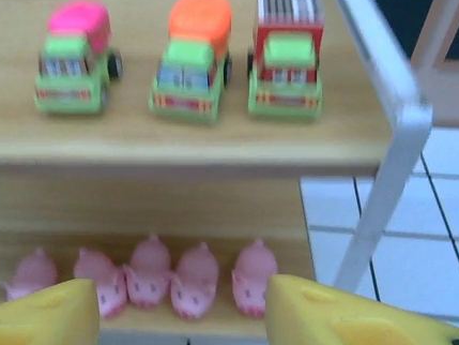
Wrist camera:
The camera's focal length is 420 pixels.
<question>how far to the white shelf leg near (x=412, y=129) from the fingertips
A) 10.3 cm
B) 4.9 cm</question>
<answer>A</answer>
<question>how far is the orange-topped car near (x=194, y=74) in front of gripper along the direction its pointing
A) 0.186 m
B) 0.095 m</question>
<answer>B</answer>
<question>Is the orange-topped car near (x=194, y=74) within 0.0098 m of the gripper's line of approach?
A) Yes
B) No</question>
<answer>B</answer>
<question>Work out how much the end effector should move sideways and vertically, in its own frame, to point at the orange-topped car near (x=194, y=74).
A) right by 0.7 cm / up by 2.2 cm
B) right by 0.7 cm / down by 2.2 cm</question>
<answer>A</answer>
